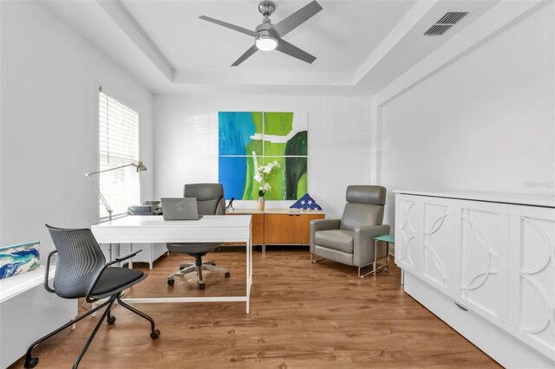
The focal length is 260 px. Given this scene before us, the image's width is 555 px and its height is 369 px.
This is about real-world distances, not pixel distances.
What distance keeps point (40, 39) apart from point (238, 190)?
312 centimetres

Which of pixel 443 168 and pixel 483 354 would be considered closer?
pixel 483 354

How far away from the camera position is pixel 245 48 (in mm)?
3379

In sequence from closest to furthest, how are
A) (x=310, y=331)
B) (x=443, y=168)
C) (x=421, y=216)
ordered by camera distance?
(x=310, y=331) < (x=421, y=216) < (x=443, y=168)

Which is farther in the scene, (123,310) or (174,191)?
(174,191)

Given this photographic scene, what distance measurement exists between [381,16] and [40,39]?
3128mm

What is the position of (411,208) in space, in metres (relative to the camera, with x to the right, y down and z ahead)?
(1.35, 0.24, 2.63)

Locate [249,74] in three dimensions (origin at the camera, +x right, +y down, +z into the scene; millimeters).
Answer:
(-439, -1722, 4078)

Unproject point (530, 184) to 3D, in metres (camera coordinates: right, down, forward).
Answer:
(1.96, 0.00, 2.03)

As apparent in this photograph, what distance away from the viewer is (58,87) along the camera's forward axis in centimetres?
239

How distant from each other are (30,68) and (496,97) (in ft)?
12.9

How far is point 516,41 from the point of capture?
2150 millimetres

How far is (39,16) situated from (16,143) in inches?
43.4

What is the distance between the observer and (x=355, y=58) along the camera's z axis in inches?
144

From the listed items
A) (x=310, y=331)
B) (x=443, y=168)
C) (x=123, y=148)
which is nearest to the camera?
(x=310, y=331)

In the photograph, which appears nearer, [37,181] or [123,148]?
[37,181]

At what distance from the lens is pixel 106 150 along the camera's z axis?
3201mm

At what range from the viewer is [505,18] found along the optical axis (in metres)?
2.15

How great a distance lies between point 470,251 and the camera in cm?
189

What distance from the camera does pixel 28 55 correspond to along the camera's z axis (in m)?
2.06

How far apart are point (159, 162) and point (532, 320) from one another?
16.2ft

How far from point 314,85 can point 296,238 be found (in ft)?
8.23

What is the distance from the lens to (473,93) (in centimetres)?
261
